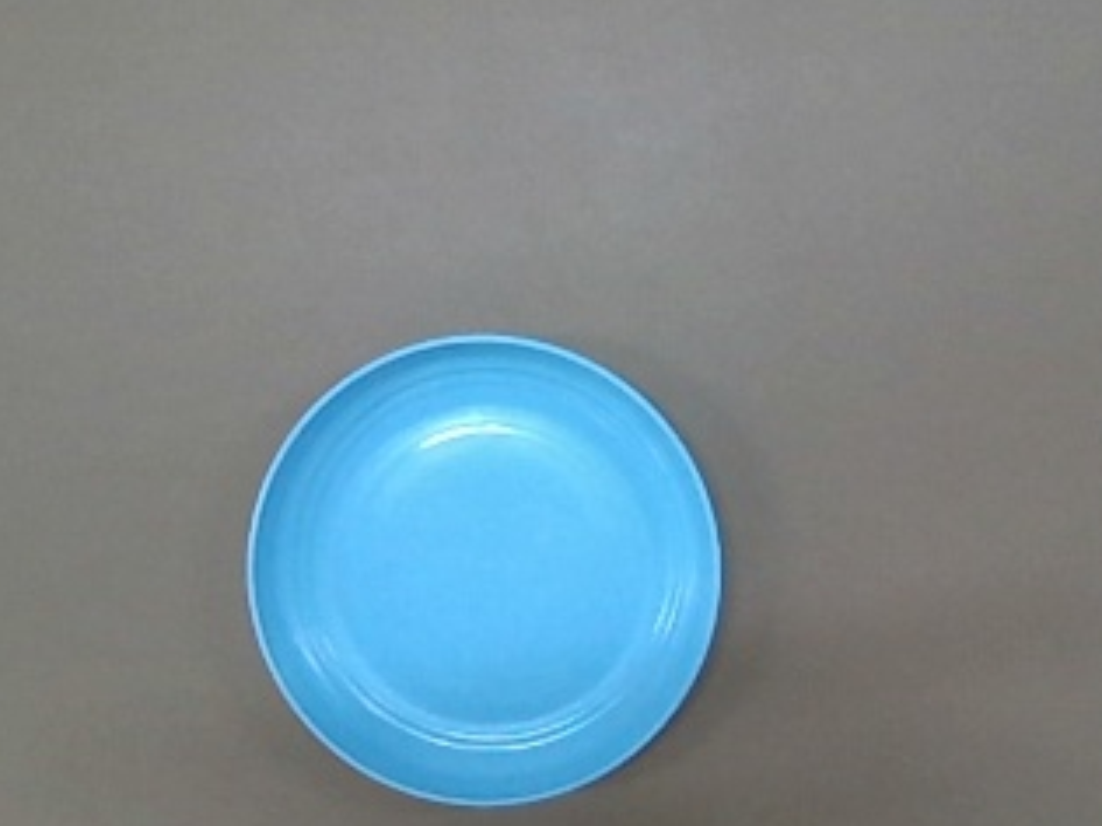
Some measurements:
<question>From where this photo was taken, how far away is the blue plate, in centimetres? Return JSON.</question>
<answer>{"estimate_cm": 58.3}</answer>
<question>Would a 40 centimetres slot accommodate the blue plate widthwise? Return JSON.</question>
<answer>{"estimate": true}</answer>
